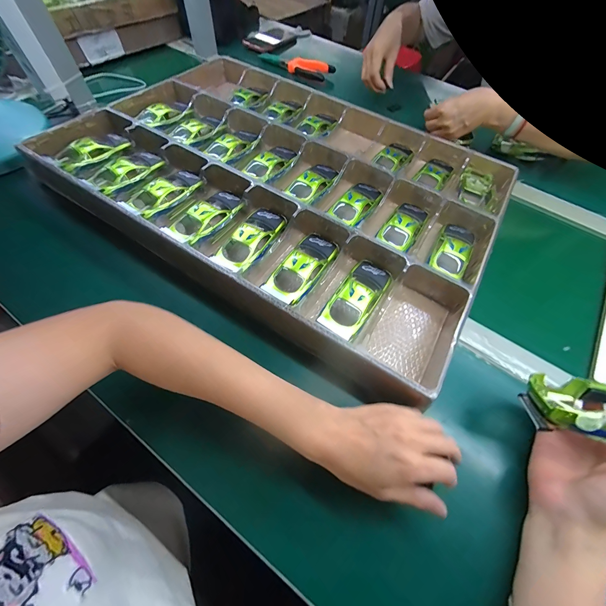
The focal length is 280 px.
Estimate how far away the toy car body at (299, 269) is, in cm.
36.1
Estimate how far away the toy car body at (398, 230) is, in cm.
41.1
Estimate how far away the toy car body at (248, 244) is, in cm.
37.0
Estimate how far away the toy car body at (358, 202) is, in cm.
42.9
